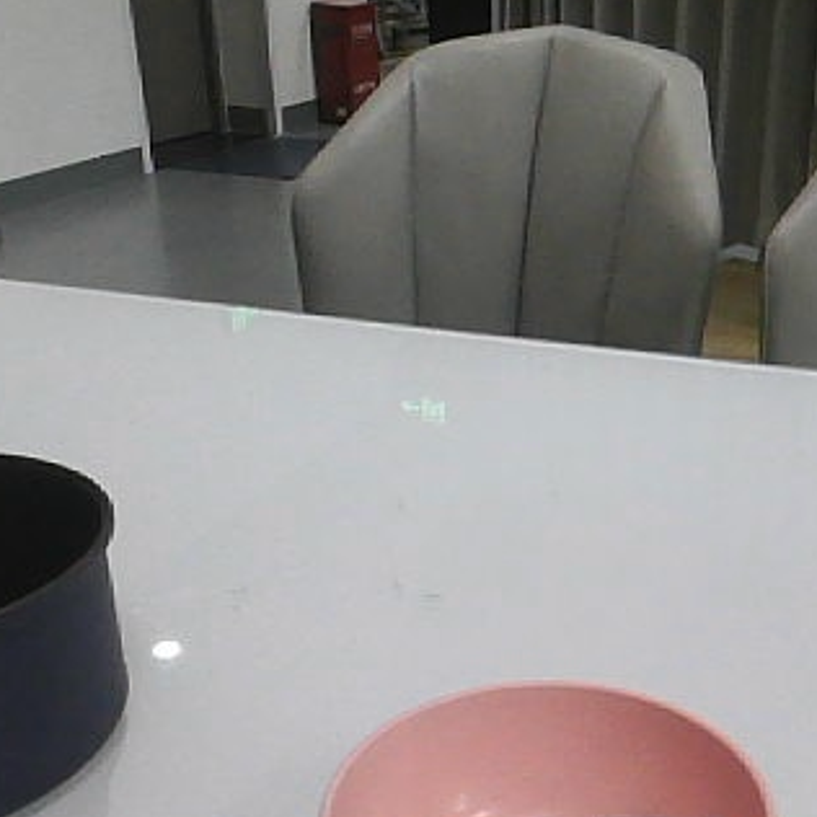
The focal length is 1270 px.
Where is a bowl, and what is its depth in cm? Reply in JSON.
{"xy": [546, 761], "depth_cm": 44.0}
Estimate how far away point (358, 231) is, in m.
1.39
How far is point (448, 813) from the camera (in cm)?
42.1
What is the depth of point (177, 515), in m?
0.69
